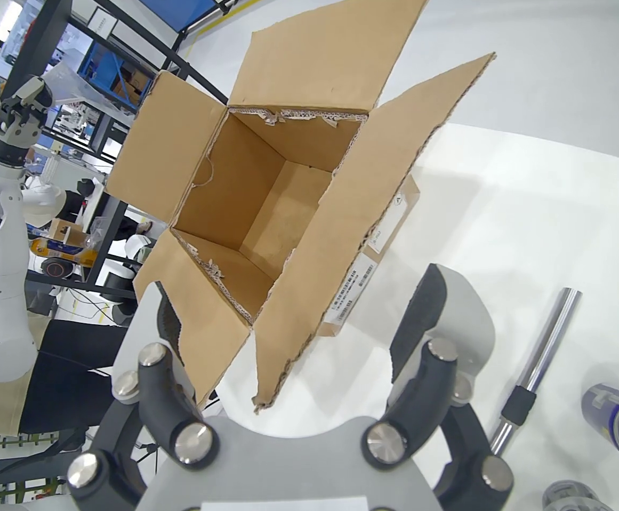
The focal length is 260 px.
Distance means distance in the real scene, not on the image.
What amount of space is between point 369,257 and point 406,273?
0.05 m

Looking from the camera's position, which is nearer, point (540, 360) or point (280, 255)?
point (540, 360)

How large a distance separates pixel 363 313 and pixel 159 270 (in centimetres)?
32.2

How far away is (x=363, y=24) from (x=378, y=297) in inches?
12.43

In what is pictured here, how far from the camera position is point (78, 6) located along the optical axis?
240.1 centimetres

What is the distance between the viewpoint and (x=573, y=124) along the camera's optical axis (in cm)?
72.4

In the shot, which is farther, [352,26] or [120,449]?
[352,26]

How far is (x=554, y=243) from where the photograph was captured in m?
0.25

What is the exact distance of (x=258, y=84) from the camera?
364 mm

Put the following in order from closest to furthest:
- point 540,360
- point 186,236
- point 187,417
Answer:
point 187,417 → point 540,360 → point 186,236

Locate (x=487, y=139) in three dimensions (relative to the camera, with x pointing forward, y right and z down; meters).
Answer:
(0.313, 0.223, -0.144)

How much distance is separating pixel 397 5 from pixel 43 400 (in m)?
1.13

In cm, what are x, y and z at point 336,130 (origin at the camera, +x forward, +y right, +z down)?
(30.1, 3.1, -14.5)

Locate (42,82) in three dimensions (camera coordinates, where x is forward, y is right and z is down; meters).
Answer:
(0.375, -0.448, -0.291)

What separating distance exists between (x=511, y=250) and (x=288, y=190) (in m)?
0.38

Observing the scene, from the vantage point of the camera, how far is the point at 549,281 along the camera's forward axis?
0.25m

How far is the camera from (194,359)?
0.928 feet

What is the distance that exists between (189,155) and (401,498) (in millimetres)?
511

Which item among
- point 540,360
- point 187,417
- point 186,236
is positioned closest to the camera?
point 187,417

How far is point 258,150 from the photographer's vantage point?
0.51 metres

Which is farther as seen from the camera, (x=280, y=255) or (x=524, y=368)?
(x=280, y=255)

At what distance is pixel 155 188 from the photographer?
17.36 inches

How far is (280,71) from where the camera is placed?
331mm
